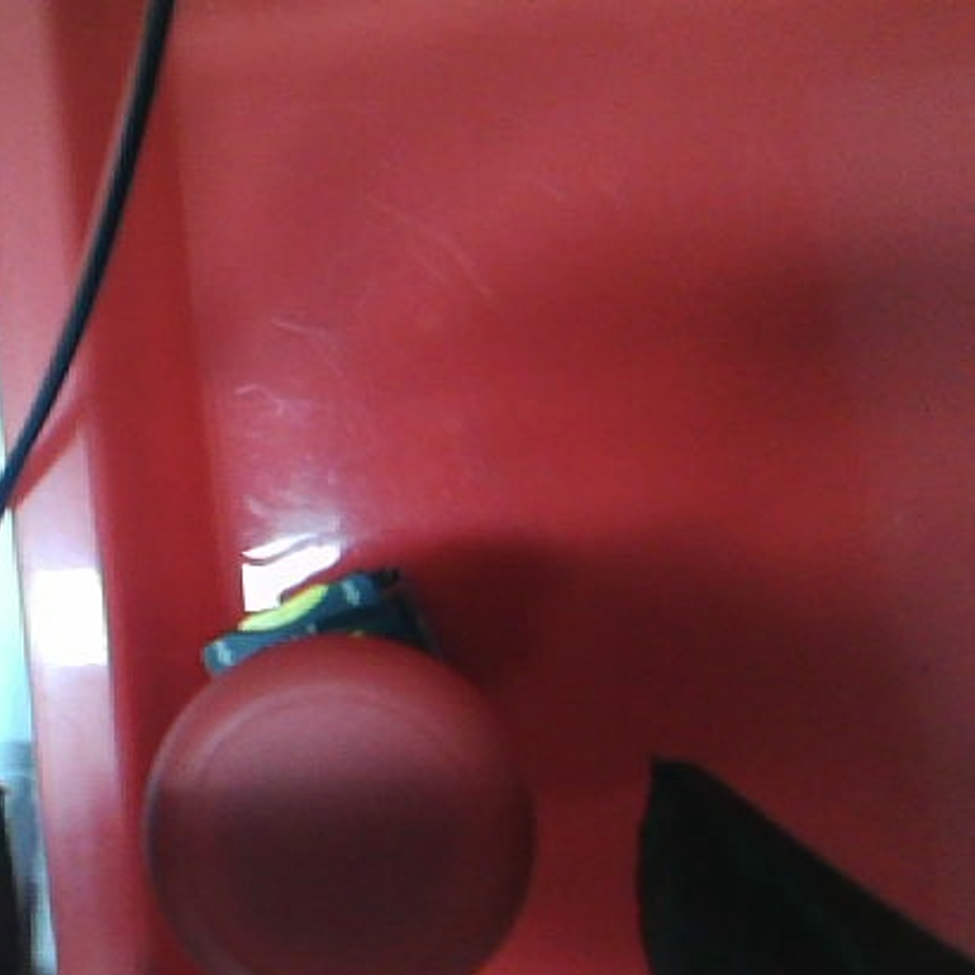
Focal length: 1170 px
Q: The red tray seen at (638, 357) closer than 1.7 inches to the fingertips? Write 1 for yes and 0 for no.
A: 0
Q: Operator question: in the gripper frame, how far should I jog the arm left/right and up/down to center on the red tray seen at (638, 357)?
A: right by 1.8 inches / up by 1.3 inches
